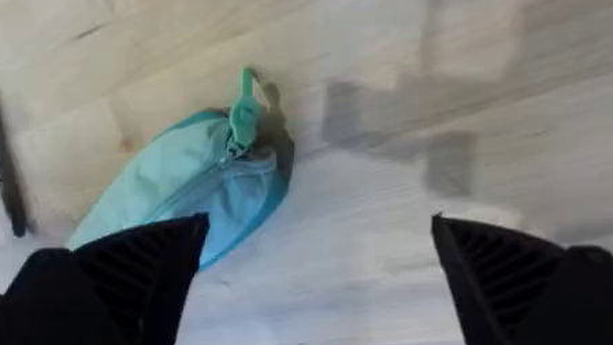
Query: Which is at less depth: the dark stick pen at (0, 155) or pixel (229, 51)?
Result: pixel (229, 51)
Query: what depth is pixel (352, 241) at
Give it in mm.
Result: 340
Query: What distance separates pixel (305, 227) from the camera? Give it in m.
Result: 0.351
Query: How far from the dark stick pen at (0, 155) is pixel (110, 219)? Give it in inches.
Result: 7.5
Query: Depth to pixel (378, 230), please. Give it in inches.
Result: 13.0
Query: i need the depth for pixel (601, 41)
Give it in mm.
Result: 250
